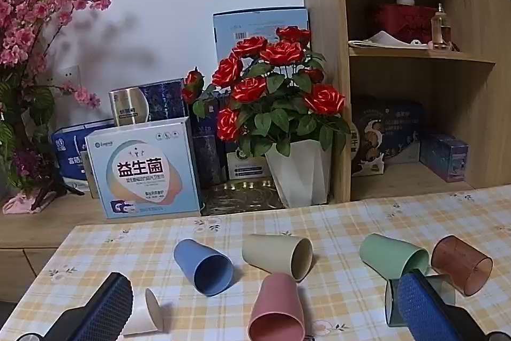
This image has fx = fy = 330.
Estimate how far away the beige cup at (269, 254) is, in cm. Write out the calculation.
Actual span ~ 11.9 cm
Edges: (242, 251), (311, 261)
Span in the image = sqrt((311 - 242)**2 + (261 - 251)**2) = 70 px
Distance from the camera = focal length * actual span / span in the image = 330 * 11.9 / 70 = 56.1 cm
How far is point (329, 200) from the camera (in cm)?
81.2
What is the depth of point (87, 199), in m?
0.971
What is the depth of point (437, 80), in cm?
94.0
